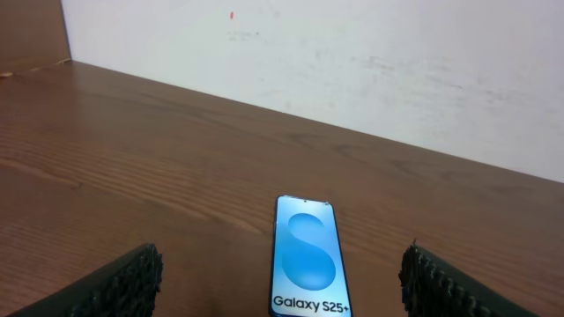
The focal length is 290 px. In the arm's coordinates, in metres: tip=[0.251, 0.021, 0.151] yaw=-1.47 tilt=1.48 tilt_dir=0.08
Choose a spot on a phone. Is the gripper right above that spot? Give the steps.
Phone: pixel (307, 256)
Where the gripper would land: below the image
Offset right in the image ≈ 0.057 m
Offset up in the image ≈ 0.137 m
Image right, in the arm's axes = (cos(yaw), sin(yaw)) = (cos(-1.47), sin(-1.47)) = (0.101, -0.995)
Image up, in the arm's axes = (-sin(yaw), cos(yaw)) = (0.995, 0.101)
Move = offset right × image right + offset up × image up = 0.057 × (0.101, -0.995) + 0.137 × (0.995, 0.101) = (0.142, -0.043) m
Goal = tip + move = (0.251, 0.021) + (0.142, -0.043) = (0.393, -0.022) m
Length of the move = √(0.142² + (-0.043)²) = 0.148 m
Lined up (within 0.02 m)? 0.148 ≥ 0.02, so no
